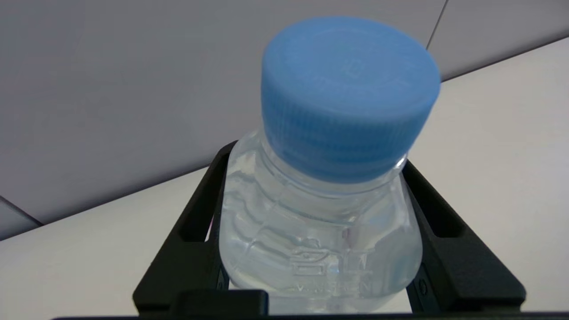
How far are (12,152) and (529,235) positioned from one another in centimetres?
39.6

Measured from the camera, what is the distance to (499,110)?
1.118ft

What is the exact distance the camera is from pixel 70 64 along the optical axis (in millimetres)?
170

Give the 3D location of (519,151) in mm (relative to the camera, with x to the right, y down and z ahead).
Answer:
(243, -13, 299)

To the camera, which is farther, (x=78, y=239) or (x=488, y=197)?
(x=488, y=197)

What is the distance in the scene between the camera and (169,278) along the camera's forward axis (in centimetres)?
7.0

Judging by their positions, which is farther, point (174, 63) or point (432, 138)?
point (432, 138)

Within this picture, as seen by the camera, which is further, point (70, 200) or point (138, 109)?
point (70, 200)

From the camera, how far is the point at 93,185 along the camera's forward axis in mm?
240

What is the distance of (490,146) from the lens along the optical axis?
0.304 m

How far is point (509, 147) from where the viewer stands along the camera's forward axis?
30.3 centimetres

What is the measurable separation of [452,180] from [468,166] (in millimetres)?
28

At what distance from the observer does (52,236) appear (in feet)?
0.757

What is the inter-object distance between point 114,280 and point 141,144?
10.5 centimetres

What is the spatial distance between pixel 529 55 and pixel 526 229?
323 mm

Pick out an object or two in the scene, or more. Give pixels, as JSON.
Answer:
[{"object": "light-blue cap", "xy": [349, 95]}]

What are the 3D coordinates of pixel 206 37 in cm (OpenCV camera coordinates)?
(-5.6, -8.7, 19.5)

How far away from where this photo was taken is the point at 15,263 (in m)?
0.216
